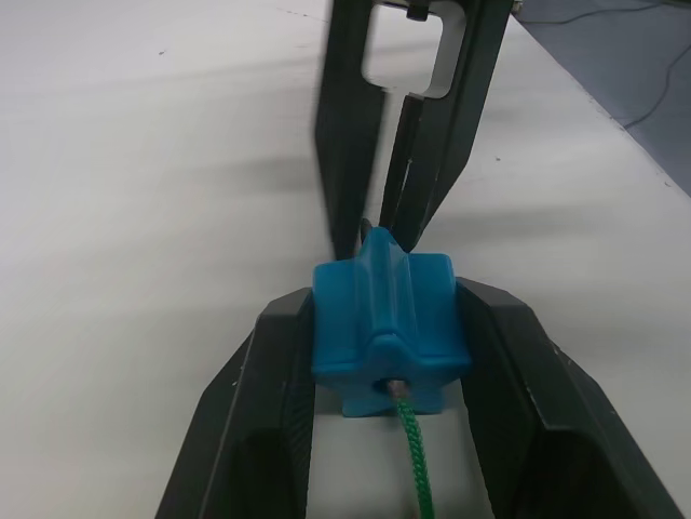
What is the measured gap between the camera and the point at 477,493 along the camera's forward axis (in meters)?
0.08

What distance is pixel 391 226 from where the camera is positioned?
0.344 ft

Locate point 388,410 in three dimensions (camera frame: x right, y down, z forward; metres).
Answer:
(0.010, 0.033, 0.093)

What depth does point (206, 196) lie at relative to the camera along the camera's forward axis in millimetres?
153

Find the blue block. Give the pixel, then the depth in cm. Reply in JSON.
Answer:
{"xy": [389, 331], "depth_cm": 7.2}

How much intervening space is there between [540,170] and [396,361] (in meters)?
0.11

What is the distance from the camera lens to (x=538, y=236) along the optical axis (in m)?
0.13

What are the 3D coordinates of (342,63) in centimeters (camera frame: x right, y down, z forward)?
(0.0, -4.2, 9.1)

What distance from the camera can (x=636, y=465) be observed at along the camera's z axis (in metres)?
0.06

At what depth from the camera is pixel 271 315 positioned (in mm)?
77

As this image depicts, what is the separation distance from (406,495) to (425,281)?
4.2 centimetres

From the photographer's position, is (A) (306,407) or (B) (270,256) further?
(B) (270,256)

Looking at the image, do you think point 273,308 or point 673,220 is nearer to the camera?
point 273,308

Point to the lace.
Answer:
(419, 466)

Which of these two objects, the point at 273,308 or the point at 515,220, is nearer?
the point at 273,308

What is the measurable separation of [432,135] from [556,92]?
0.12 m

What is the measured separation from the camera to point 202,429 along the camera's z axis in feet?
0.20

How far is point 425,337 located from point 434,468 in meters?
0.03

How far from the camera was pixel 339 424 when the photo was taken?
0.308ft
